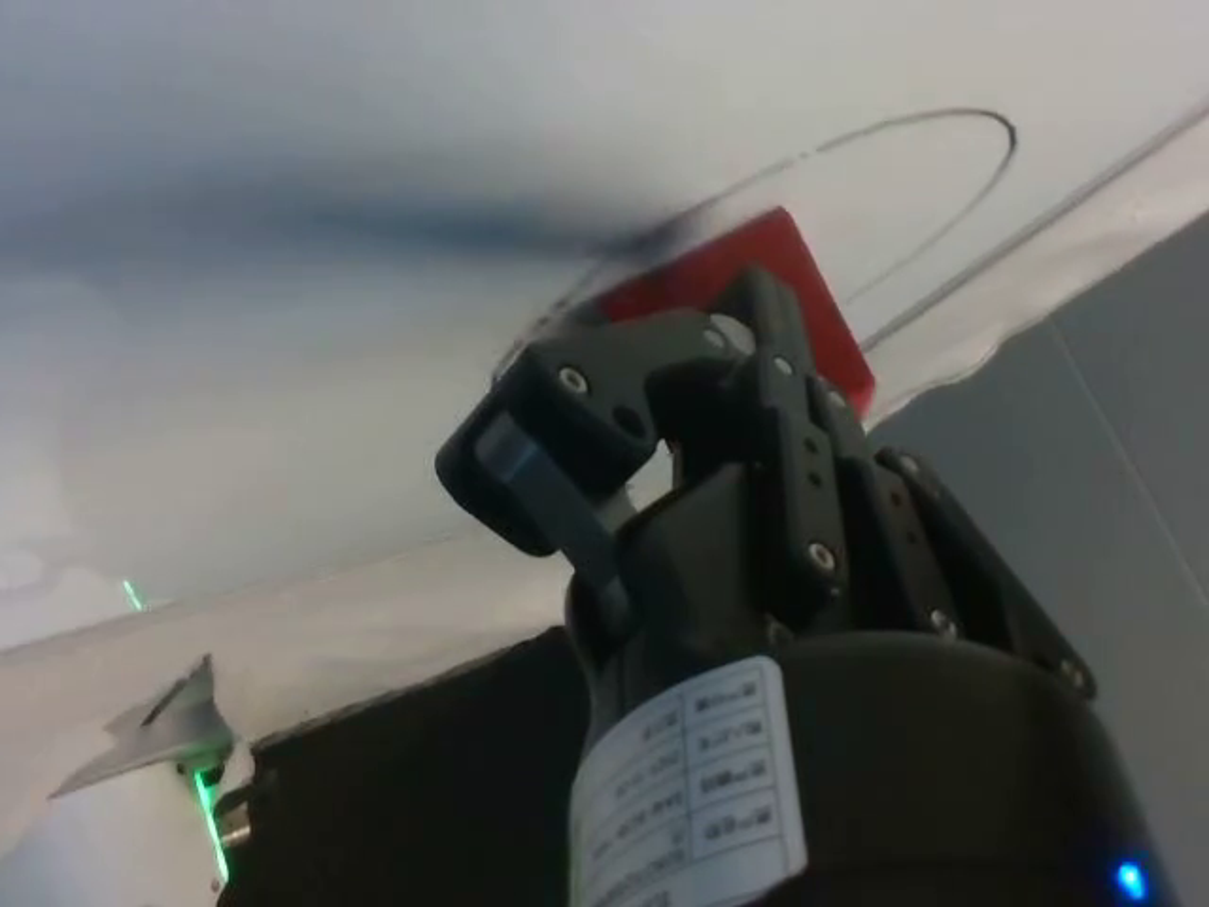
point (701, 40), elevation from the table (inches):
0.0
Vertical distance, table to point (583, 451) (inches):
2.2
